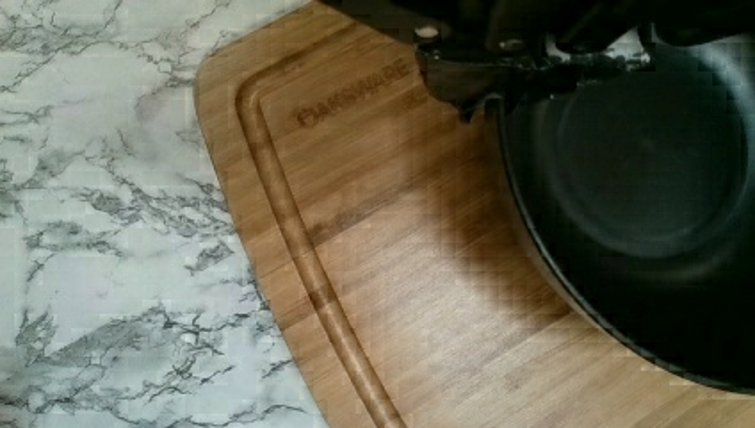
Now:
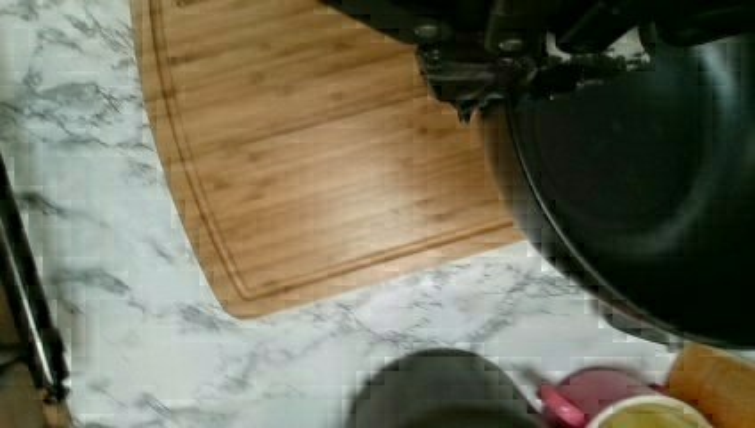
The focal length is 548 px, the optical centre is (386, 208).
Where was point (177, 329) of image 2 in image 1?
out of view
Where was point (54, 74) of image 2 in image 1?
[78, 313]
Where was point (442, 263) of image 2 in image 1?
out of view
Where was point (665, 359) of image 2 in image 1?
out of view
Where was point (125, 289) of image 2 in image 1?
out of view
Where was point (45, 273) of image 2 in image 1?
out of view
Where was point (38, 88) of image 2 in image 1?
[51, 349]
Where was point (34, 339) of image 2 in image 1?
out of view
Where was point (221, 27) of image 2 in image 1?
[396, 148]
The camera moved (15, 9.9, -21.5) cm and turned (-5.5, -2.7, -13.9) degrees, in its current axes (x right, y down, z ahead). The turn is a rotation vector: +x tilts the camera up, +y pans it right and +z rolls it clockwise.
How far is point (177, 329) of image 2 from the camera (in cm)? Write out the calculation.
Same point in image 1: out of view, so can't triangulate
Depth ≈ 45.9 cm
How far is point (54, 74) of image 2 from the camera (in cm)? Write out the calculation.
Same point in image 1: (78, 313)
Lens distortion: small
Without the rotation = (78, 313) rotated by (5.5, 2.7, 13.9) degrees = (104, 187)
Disparity in y = 187 − 74 = 113 px
Pixels from centre = 187 − 208 = -21 px
Depth = (focal length × move down − pixels from centre × move ahead) / disparity = (548 × 9.9 − (-21) × (-21.5)) / 113 = (5425.2 − 451.5) / 113 = 4973.7 / 113 = 44.0 cm
